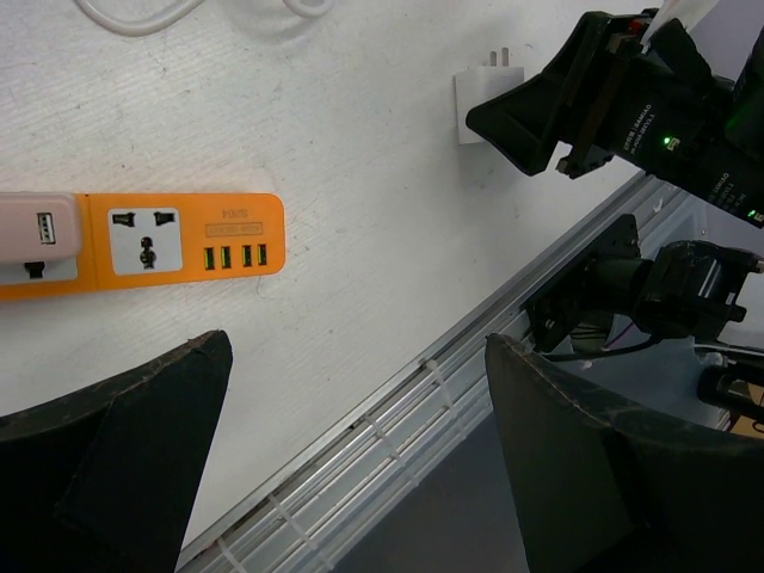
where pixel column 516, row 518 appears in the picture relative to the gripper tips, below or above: below
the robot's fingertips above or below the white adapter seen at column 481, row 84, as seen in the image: below
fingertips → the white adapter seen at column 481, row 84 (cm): 29.3
